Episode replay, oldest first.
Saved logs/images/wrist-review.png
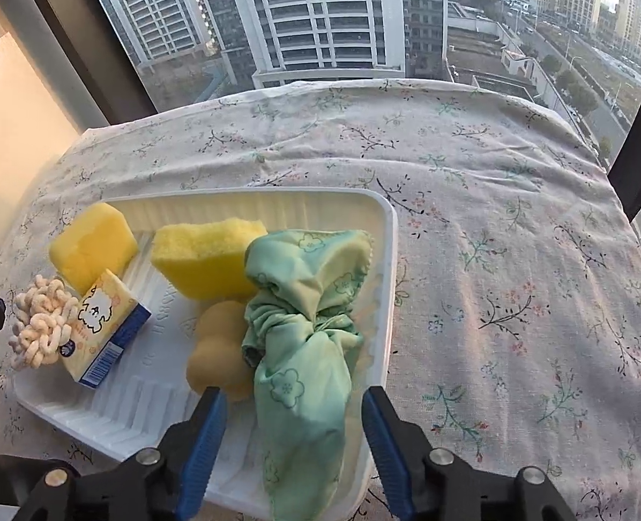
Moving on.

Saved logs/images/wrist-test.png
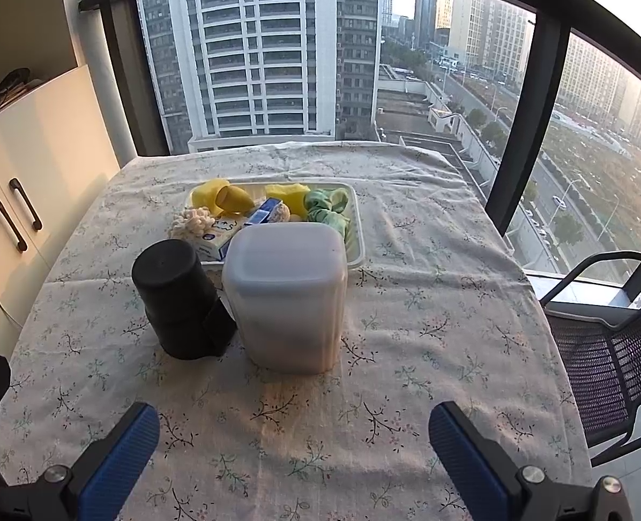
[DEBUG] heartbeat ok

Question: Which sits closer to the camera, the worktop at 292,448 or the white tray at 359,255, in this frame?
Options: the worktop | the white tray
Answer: the worktop

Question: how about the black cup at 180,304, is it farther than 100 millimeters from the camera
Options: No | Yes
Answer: Yes

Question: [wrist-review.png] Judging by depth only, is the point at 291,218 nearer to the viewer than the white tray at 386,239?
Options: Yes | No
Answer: No

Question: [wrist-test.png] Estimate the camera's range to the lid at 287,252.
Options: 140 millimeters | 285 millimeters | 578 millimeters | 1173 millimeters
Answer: 285 millimeters

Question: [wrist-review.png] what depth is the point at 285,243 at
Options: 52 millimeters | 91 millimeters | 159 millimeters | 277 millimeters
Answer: 159 millimeters

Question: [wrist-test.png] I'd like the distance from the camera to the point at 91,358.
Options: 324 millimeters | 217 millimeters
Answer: 324 millimeters

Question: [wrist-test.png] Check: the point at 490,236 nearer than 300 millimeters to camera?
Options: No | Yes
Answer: No

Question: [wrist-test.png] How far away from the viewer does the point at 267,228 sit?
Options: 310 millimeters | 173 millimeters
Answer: 310 millimeters

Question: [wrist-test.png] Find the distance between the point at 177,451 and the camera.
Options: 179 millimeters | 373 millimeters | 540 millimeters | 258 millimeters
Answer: 258 millimeters

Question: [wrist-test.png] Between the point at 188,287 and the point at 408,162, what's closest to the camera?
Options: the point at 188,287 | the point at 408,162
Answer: the point at 188,287

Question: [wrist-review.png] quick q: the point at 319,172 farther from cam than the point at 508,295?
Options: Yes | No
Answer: Yes

